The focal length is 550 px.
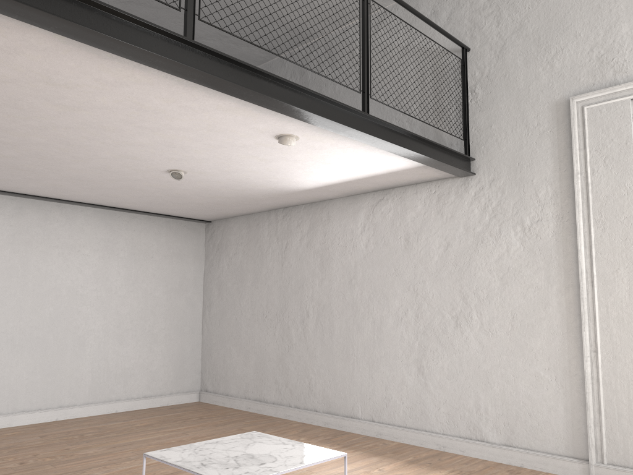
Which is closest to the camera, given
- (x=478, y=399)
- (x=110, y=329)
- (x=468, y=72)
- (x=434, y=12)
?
(x=478, y=399)

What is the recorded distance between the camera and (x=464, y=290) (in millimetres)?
4896

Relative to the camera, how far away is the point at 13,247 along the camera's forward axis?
5934 mm

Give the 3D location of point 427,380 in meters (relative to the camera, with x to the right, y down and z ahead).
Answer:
(1.03, 1.27, 5.07)

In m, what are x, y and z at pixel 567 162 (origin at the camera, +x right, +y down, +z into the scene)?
(2.00, -0.64, 4.38)

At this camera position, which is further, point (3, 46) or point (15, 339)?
point (15, 339)

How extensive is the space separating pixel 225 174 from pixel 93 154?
1.14 metres

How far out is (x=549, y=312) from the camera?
437 centimetres

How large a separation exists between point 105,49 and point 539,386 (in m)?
3.88

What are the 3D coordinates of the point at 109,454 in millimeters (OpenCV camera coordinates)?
(-1764, 1813, 4676)

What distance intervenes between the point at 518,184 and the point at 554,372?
156 cm

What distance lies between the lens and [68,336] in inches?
247

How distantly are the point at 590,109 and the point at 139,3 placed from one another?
4.53 meters

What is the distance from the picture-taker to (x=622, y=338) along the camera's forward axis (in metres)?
3.99

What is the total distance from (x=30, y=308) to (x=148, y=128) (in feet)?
11.0

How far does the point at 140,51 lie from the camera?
260 centimetres

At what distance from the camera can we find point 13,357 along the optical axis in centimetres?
585

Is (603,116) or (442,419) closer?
(603,116)

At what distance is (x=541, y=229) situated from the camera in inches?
176

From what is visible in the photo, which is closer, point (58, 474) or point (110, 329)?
point (58, 474)

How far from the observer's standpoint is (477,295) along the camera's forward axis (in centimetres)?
481

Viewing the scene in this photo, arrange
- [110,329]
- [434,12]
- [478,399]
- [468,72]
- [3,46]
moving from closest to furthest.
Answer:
1. [3,46]
2. [478,399]
3. [468,72]
4. [434,12]
5. [110,329]

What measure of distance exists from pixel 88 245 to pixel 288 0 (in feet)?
11.9
